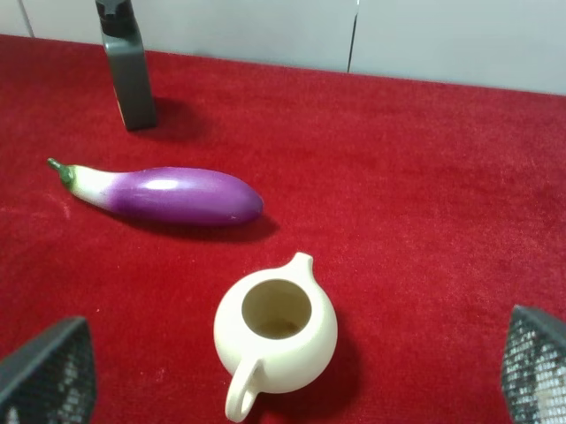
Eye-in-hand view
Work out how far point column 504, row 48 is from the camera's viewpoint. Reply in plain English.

The z-distance from the camera to point column 504, row 48 is 643 mm.

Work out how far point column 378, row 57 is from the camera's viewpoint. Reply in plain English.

The z-distance from the camera to point column 378, row 57 is 668 mm.

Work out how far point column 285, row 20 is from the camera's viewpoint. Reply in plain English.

The z-distance from the camera to point column 285, row 20 is 651 mm.

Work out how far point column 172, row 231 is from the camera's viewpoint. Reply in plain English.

The z-distance from the camera to point column 172, row 231 is 486 mm.

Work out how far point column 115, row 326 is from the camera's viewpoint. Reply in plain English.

The z-distance from the camera to point column 115, row 326 is 423 mm.

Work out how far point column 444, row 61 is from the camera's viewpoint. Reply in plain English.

The z-distance from the camera to point column 444, row 61 is 662 mm.

